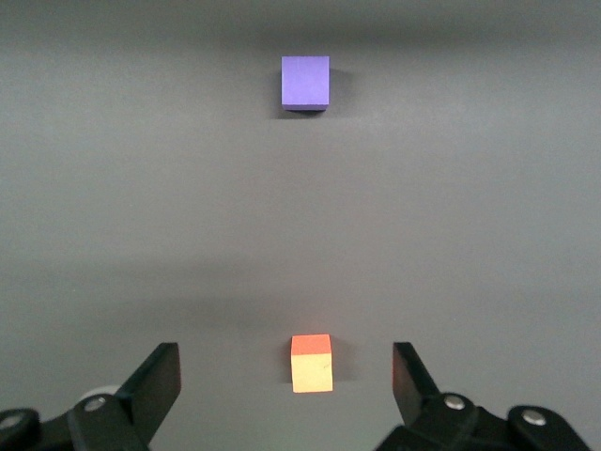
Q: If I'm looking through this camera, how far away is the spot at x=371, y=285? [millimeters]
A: Around 581 mm.
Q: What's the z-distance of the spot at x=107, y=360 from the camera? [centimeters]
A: The camera is 60.9 cm from the spot at x=107, y=360.
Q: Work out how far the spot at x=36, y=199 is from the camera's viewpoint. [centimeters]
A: Close to 55.9 cm.
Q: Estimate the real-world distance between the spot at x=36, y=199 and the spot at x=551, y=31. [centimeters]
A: Close to 80.2 cm.
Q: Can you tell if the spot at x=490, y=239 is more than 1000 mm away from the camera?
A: no
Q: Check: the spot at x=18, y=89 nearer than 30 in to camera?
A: yes
